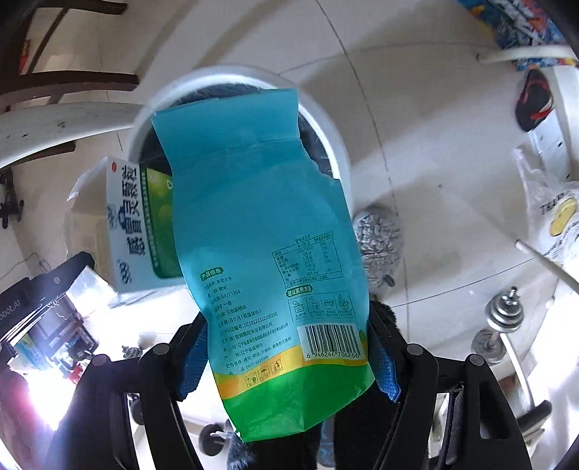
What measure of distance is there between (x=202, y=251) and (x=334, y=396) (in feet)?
0.33

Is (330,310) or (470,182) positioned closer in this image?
(330,310)

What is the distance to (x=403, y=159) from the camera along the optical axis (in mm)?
389

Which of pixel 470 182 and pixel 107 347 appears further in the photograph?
pixel 107 347

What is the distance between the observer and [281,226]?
12.1 centimetres

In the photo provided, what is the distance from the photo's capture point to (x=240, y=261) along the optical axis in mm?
118

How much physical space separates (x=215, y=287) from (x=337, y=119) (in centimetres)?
38.3

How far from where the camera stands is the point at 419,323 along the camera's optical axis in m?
0.53

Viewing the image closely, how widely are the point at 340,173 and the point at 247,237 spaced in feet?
0.30

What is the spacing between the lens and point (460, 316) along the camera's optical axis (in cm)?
50.6

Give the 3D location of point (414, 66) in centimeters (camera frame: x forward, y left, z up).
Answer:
(30.6, -24.0, 32.6)

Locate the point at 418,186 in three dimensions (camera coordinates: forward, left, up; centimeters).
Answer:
(40.3, -25.6, 9.9)

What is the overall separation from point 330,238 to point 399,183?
36.9 cm

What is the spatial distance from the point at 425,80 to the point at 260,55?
32.4 centimetres

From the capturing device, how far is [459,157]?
0.36m

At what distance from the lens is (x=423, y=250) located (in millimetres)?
454

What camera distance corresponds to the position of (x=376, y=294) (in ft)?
1.37

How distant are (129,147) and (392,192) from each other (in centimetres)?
43.7

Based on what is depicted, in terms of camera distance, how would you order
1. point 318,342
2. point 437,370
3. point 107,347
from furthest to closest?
point 107,347, point 318,342, point 437,370

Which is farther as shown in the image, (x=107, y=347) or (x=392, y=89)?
(x=107, y=347)

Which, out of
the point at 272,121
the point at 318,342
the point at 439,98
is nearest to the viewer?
the point at 318,342

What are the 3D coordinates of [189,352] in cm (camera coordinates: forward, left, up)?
(7.5, 3.9, -4.5)

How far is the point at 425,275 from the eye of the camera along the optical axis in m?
0.48
